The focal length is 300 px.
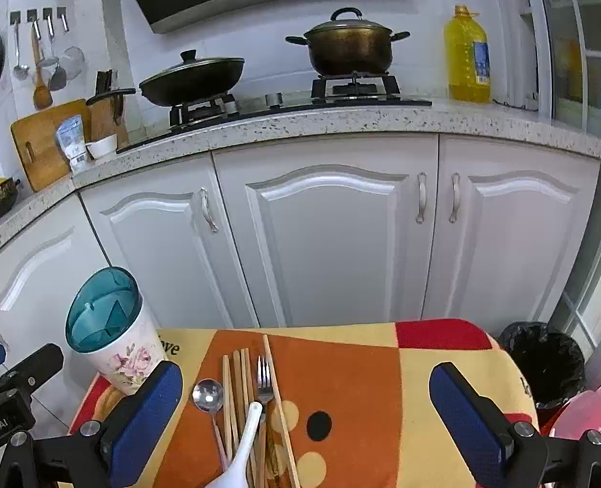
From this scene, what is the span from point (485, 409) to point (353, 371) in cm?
28.2

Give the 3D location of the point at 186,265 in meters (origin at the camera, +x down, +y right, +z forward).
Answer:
(0.053, -0.300, 0.742)

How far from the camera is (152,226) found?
0.688m

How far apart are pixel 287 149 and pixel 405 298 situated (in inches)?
17.53

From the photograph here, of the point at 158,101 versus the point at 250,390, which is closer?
the point at 250,390

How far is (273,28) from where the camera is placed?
86.8 centimetres

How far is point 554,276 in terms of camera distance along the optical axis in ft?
1.882

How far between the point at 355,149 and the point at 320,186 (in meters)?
0.101

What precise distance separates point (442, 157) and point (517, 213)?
224 mm

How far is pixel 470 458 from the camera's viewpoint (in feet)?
0.205

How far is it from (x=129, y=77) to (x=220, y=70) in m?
0.639

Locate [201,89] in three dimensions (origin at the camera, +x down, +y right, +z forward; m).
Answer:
(-0.438, -0.272, 0.716)

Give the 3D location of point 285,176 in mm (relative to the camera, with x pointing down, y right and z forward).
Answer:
(-134, -30, 579)

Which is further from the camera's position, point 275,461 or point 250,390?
point 250,390

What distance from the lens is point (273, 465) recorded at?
236mm

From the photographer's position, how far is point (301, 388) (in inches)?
12.55

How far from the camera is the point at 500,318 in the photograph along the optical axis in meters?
0.675

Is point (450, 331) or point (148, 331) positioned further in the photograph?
point (450, 331)

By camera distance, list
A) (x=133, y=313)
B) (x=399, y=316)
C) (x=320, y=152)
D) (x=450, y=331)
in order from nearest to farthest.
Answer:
(x=133, y=313) → (x=450, y=331) → (x=320, y=152) → (x=399, y=316)

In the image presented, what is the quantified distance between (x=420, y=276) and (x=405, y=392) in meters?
0.403

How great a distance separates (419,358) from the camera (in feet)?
1.071

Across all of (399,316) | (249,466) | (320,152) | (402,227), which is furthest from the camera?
(399,316)

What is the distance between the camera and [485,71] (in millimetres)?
667
